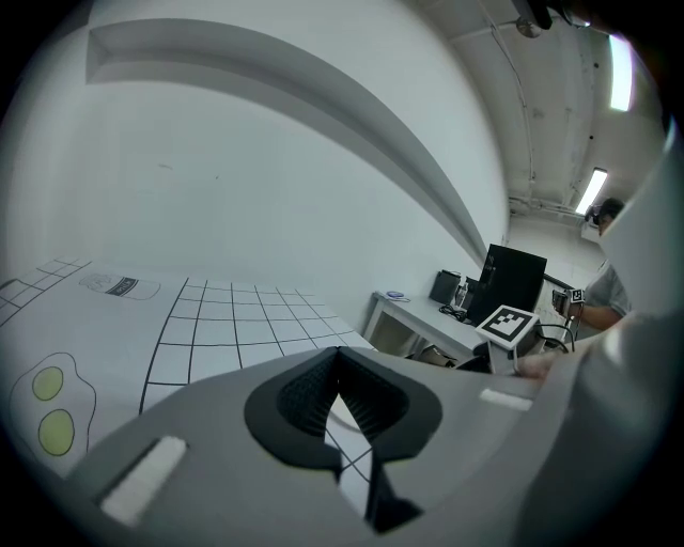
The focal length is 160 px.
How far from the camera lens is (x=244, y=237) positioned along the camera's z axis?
0.439 meters

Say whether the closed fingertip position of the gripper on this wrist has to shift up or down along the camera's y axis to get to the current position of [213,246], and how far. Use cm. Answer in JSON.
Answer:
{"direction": "up", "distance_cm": 12.9}

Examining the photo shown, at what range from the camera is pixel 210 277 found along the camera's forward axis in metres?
0.409

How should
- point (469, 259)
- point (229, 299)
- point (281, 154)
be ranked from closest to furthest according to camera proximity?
point (229, 299), point (281, 154), point (469, 259)

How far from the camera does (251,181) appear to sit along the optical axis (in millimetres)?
397

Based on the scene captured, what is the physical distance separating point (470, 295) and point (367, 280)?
3.463 feet

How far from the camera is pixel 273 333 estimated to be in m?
0.278

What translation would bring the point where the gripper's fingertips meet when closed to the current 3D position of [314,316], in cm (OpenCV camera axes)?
(-7.9, 6.0, 28.9)

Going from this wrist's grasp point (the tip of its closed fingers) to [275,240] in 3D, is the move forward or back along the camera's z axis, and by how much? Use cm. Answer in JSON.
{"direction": "forward", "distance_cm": 38.4}

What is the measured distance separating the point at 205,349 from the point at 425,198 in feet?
3.639

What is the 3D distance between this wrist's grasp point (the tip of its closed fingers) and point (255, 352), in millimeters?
193

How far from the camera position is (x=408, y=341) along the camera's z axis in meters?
1.330

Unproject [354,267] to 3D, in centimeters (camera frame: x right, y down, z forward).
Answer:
(5.2, -2.0, 71.3)

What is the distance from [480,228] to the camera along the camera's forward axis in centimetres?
122.7

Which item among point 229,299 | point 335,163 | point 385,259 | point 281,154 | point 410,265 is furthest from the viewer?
point 410,265

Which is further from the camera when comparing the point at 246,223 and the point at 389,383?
the point at 246,223

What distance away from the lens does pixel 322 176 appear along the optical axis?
506 mm

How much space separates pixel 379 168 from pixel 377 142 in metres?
0.113

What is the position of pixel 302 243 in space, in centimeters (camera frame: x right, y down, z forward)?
(-13.8, -10.2, 54.9)

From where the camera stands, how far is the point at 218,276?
16.68 inches

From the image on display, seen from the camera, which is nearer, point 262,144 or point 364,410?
point 364,410

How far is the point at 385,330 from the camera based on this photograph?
1018mm

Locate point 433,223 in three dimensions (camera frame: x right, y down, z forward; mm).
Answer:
(603, -322, 967)

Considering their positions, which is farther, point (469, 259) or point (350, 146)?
point (469, 259)

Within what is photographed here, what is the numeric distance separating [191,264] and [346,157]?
24.81 inches

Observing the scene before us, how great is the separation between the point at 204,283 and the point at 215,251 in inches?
4.15

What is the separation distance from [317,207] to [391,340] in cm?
104.4
